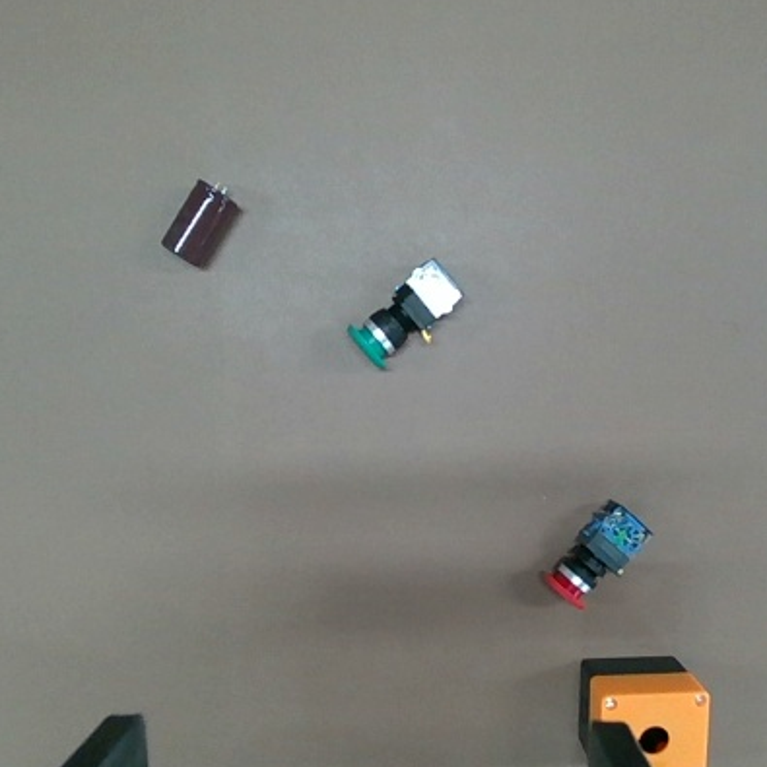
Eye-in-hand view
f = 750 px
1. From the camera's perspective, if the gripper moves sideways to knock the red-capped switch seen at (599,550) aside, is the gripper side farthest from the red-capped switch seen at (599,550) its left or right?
Left.
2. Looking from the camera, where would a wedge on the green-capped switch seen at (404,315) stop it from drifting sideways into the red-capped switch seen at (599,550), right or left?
Right.
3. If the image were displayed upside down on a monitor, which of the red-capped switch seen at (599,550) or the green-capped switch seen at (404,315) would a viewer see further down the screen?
The green-capped switch.
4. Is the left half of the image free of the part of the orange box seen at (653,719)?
Yes.
